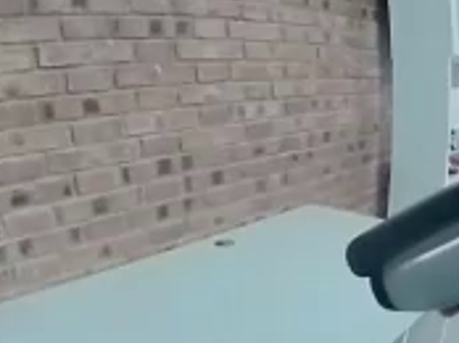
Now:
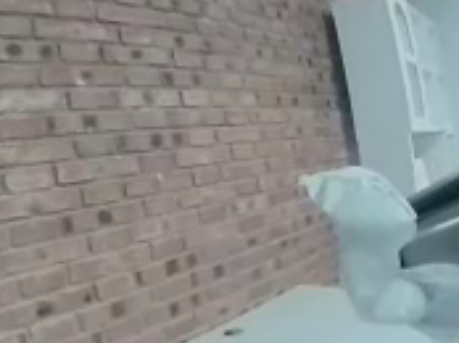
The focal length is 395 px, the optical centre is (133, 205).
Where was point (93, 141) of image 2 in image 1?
[82, 22]
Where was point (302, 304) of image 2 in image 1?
[308, 225]
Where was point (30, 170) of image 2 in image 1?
[8, 50]
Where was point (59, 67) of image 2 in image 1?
out of view
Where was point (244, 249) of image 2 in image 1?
[248, 157]
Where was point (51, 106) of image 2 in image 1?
out of view
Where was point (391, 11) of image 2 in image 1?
out of view
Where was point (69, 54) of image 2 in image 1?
out of view
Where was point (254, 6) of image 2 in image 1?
out of view
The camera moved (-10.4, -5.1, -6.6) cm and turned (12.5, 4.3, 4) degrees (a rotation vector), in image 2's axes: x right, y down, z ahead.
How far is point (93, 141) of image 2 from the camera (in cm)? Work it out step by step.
Same point in image 1: (82, 22)
Lens distortion: too large to triangulate
Depth by eye ≈ 96.2 cm
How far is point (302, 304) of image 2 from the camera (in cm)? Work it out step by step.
Same point in image 1: (308, 225)
Lens distortion: too large to triangulate
Depth by eye ≈ 123.3 cm
